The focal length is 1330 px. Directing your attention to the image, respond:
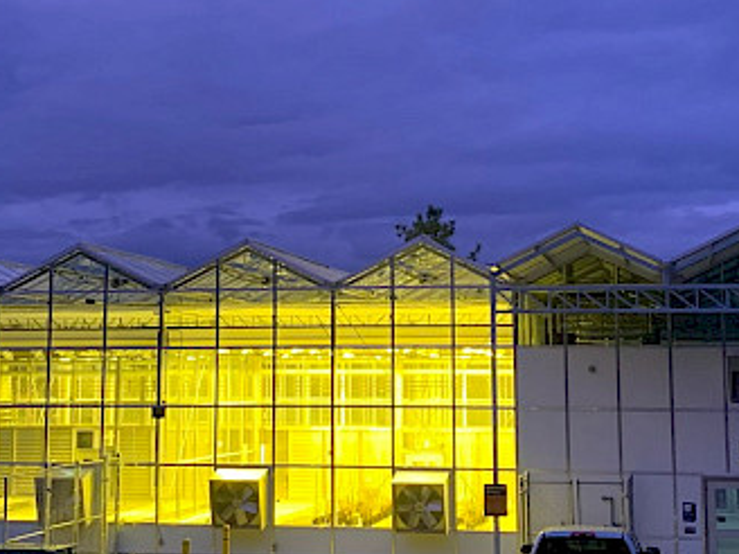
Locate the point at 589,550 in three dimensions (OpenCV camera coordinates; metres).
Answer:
(3.40, 4.25, 20.99)

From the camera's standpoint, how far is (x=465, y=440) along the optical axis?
31150mm

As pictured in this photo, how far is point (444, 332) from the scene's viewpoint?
31.5 metres

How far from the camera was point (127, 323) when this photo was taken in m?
34.2

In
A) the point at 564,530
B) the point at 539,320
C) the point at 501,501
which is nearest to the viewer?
the point at 564,530

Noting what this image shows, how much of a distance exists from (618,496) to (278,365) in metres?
8.40

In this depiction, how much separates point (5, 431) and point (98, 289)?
471cm

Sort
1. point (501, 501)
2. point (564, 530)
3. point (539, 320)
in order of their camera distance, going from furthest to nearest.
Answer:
point (539, 320)
point (501, 501)
point (564, 530)

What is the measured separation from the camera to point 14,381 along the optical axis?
116 ft

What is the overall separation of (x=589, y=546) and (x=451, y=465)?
9477 millimetres

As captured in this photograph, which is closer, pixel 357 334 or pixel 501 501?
pixel 501 501

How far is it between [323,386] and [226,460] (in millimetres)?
2955

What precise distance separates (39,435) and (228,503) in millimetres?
6365

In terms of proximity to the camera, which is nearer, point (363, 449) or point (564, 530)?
point (564, 530)

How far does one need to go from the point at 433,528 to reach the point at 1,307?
491 inches

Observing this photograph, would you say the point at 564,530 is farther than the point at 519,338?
No

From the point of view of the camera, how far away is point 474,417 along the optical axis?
31.2m

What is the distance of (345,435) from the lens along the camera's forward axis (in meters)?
31.4

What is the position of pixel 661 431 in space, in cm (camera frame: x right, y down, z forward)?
(630, 333, 2915)

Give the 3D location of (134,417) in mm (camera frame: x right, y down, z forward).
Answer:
(-5997, 3581, 33905)

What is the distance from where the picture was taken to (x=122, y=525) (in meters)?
31.6

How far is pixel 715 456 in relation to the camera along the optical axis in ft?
94.8

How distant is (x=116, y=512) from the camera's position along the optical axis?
3011 centimetres
